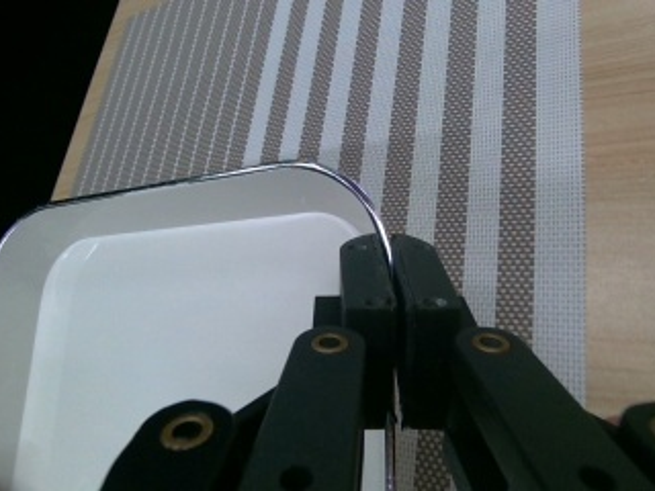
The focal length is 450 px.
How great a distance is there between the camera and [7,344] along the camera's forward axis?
0.154 m

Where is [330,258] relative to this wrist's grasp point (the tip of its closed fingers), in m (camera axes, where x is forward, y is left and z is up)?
(0.011, 0.013, 0.003)

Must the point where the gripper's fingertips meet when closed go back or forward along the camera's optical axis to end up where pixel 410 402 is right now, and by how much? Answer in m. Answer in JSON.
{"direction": "back", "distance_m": 0.036}

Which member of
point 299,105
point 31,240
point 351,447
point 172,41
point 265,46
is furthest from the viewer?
point 172,41

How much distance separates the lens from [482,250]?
15.0cm

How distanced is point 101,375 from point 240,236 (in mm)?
71

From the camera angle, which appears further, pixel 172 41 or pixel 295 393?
pixel 172 41

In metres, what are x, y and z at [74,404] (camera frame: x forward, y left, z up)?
(0.156, 0.087, -0.055)

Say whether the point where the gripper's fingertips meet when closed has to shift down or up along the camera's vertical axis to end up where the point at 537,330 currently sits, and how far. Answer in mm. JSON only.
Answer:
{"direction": "down", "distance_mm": 20}

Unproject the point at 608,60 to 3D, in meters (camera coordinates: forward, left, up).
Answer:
(0.147, -0.096, 0.063)

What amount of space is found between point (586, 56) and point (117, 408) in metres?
0.199

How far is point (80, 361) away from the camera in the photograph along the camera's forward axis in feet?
0.537

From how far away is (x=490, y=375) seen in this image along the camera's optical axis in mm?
61

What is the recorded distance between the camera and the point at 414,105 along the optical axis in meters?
0.182

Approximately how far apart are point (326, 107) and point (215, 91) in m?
0.082

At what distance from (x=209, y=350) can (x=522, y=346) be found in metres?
0.097

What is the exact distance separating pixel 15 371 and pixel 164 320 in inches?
2.19

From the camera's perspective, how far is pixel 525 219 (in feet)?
0.476

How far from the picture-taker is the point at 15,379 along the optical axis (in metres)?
0.156

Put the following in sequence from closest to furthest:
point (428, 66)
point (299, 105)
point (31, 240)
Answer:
point (31, 240) → point (428, 66) → point (299, 105)

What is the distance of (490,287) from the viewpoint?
0.474ft

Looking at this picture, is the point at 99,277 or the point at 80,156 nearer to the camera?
the point at 99,277

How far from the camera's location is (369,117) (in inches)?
7.55

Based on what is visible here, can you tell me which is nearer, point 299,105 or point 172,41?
point 299,105

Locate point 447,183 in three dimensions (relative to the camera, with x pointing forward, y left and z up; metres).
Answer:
(0.164, -0.045, 0.023)

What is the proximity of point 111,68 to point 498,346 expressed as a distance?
1.144ft

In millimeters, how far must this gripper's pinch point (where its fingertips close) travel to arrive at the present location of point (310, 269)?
23
